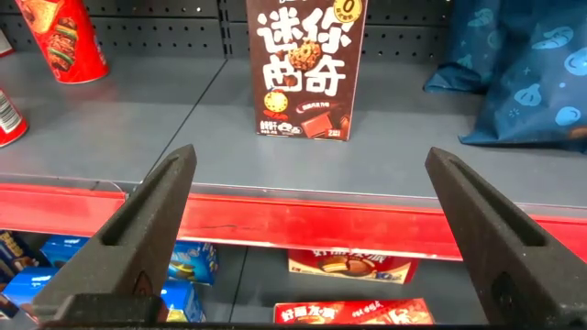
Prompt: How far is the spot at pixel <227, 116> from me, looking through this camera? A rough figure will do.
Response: 13 in

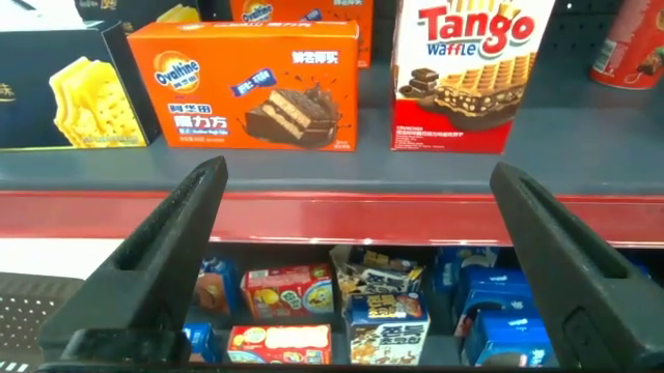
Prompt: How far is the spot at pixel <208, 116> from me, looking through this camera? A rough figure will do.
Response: 12 in

